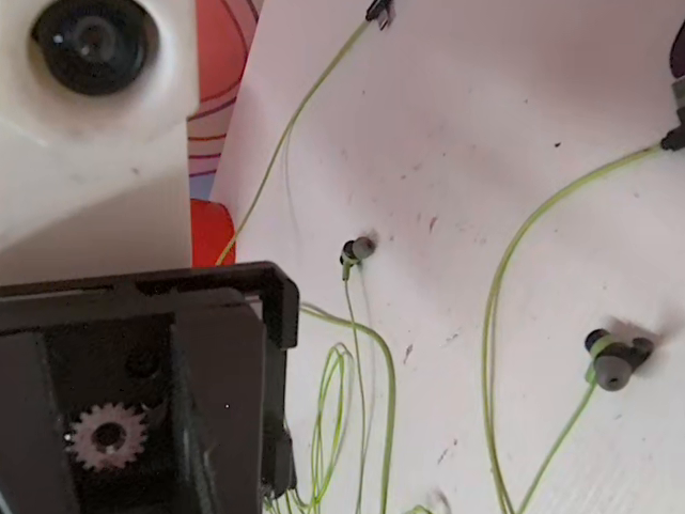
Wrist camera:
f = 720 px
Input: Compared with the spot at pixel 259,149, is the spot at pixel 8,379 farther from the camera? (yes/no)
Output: No
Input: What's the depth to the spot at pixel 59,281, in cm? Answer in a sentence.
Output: The range from the camera to the spot at pixel 59,281 is 16.5 cm.
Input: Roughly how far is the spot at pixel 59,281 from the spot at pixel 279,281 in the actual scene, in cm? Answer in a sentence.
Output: Going straight from the spot at pixel 59,281 to the spot at pixel 279,281 covers 5.6 cm.
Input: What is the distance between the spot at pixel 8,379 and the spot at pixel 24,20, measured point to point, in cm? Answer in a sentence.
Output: Taking depth into account, the spot at pixel 8,379 and the spot at pixel 24,20 are 6.1 cm apart.
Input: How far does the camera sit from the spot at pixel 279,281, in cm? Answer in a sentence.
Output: Along the camera's viewing axis, the spot at pixel 279,281 is 19.0 cm out.
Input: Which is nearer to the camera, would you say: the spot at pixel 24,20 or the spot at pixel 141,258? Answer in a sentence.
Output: In the comparison between the spot at pixel 24,20 and the spot at pixel 141,258, the closer to the camera is the spot at pixel 24,20.
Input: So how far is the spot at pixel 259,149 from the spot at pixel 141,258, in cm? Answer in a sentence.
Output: The distance of the spot at pixel 259,149 from the spot at pixel 141,258 is about 42.4 cm.
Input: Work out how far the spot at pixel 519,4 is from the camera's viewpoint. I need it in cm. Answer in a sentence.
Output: The spot at pixel 519,4 sits 35.7 cm from the camera.
